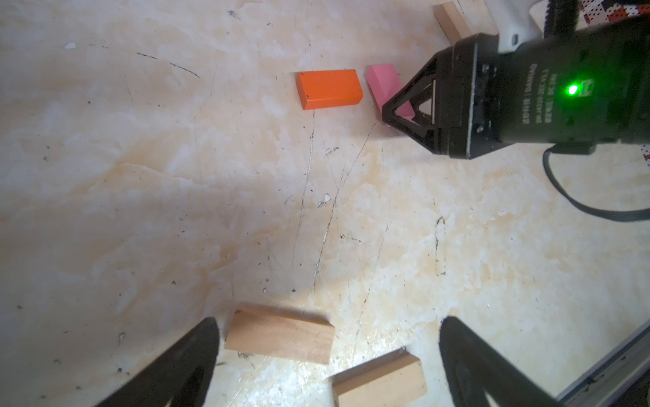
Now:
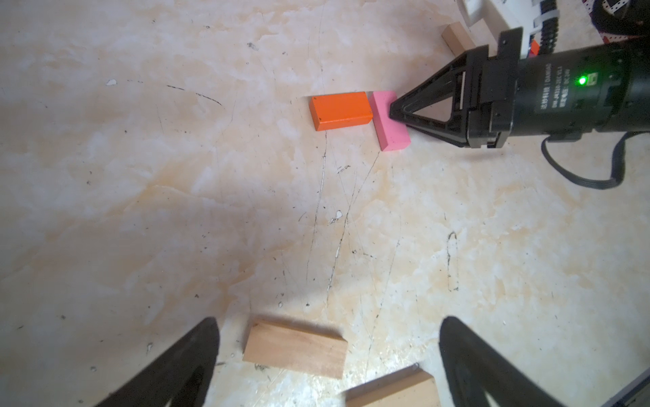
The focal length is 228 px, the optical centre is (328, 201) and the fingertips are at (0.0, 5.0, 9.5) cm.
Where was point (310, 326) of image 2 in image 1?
[296, 312]
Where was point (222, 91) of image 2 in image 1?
[200, 62]
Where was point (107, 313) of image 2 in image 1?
[72, 302]
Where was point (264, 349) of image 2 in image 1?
[248, 336]
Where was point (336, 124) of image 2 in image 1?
[324, 104]
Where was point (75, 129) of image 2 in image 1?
[27, 98]
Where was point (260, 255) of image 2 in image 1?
[243, 240]
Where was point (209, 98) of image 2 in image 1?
[186, 70]
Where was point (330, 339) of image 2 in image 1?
[317, 325]
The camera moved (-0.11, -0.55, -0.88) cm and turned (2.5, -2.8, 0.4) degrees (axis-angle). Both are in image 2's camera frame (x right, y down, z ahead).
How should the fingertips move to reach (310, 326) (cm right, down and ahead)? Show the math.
Match in image 1: (296, 312)
Lens distortion: small
Without the rotation = (296, 312) rotated by (-2.5, 2.8, -0.4) degrees = (308, 324)
Shift in x = 308 − 310 = -2 px, too small to triangulate
Estimated depth ≈ 18.8 cm
Right of the camera ≈ -1.4 cm
Down from the camera ≈ 9.6 cm
From the fingertips = (right, down, depth) − fingertips = (-1.4, 9.6, 18.8) − (0.0, 5.0, 9.5) = (-1.4, 4.6, 9.3) cm
If I closed now, would that point be between the fingertips? no
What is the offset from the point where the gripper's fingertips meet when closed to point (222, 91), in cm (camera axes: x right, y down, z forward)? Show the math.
Match in image 1: (200, 62)
Lens distortion: small, but non-square pixels can throw off triangulation
Estimated depth ≈ 21.7 cm
Right of the camera ≈ -10.1 cm
Down from the camera ≈ -9.8 cm
From the fingertips = (right, down, depth) − fingertips = (-10.1, -9.8, 21.7) − (0.0, 5.0, 9.5) = (-10.1, -14.8, 12.2) cm
If I closed now, would that point be between the fingertips? no
